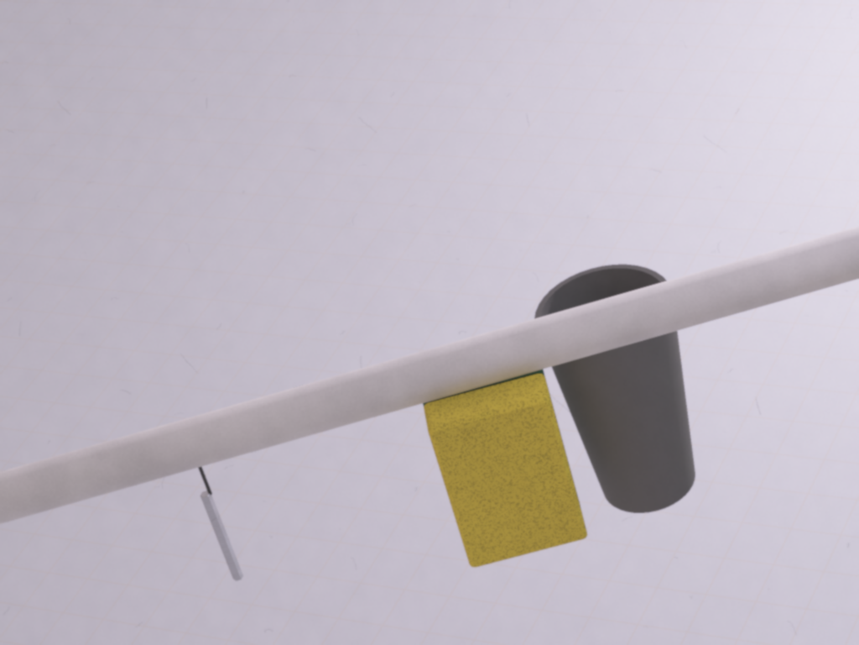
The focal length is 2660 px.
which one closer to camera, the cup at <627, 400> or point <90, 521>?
The cup at <627, 400>.

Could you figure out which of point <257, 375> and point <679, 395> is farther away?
Point <257, 375>.

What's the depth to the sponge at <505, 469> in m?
1.22 m.

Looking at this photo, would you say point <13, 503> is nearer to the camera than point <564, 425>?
Yep.

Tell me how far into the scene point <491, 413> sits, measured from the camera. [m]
1.20 m.

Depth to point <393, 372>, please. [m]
1.20 m.

